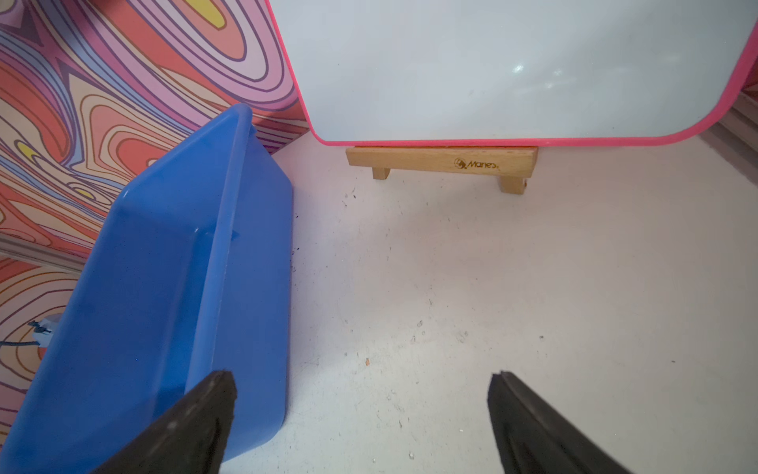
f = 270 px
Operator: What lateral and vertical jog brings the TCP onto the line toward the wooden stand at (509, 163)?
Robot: Right by 117 millimetres and up by 40 millimetres
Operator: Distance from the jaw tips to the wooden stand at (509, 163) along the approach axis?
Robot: About 160 millimetres
